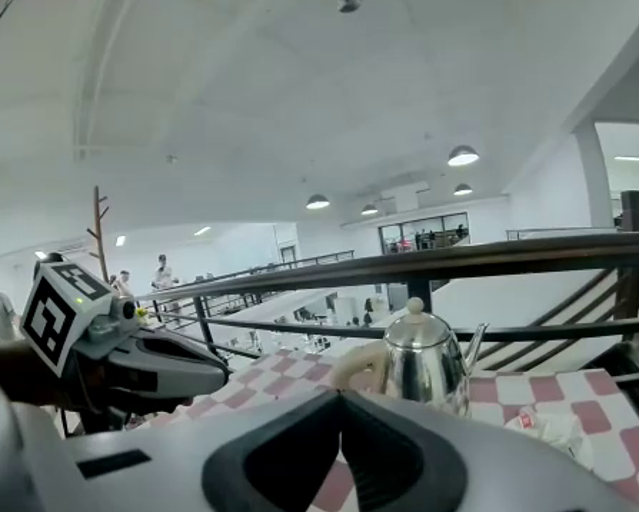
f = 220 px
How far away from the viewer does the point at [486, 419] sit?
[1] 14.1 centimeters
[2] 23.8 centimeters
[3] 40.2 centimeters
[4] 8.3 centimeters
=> [2] 23.8 centimeters
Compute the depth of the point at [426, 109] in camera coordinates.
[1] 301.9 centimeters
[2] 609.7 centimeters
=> [1] 301.9 centimeters
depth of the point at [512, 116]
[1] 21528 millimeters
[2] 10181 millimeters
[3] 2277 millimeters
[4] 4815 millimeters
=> [3] 2277 millimeters
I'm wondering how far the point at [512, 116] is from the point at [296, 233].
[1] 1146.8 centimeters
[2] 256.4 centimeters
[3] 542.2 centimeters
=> [3] 542.2 centimeters
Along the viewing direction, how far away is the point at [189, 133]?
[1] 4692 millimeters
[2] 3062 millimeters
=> [2] 3062 millimeters
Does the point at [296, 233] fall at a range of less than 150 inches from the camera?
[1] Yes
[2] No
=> [2] No
